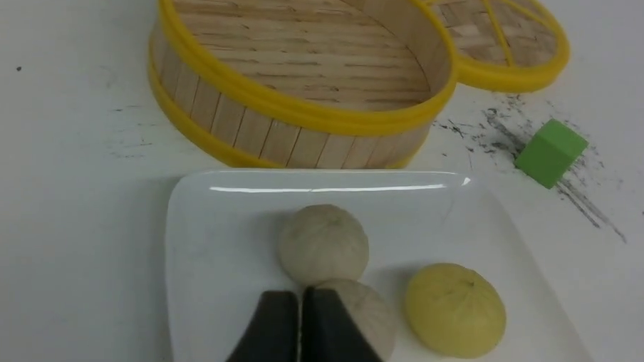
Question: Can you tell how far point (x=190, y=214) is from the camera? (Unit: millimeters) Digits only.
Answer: 367

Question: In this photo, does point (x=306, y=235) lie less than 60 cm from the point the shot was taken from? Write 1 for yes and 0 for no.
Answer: 1

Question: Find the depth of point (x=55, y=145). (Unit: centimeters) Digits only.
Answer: 39.5

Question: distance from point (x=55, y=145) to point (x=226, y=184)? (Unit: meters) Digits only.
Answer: 0.113

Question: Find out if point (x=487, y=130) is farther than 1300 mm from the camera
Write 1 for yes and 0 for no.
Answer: 0

